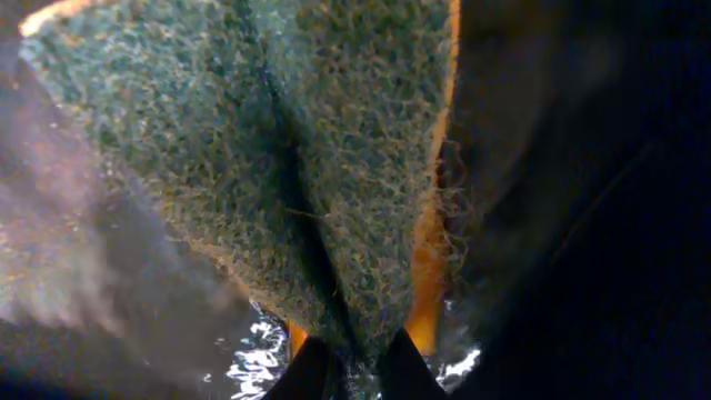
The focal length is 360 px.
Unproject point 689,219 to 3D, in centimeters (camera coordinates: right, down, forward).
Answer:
(6.5, 0.4, 7.1)

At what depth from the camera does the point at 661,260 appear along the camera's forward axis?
0.236ft

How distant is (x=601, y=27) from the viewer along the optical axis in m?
0.069

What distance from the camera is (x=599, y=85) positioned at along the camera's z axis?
0.073 meters

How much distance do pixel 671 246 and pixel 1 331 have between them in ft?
0.509

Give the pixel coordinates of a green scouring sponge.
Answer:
(301, 146)

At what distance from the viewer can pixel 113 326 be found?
9.1 centimetres

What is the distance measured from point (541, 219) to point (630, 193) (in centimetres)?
1.9

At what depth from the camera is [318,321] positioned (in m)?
0.076

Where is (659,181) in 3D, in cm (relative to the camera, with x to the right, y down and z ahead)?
(6.4, -0.4, 7.6)

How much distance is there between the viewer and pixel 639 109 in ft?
0.248

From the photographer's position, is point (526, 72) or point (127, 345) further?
point (127, 345)

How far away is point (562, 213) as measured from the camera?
3.37 inches

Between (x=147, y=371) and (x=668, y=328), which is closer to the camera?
(x=668, y=328)

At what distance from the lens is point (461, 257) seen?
89 mm

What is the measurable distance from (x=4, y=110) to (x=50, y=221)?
24 mm

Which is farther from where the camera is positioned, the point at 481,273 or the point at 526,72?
the point at 481,273

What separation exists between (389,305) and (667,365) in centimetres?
5.2
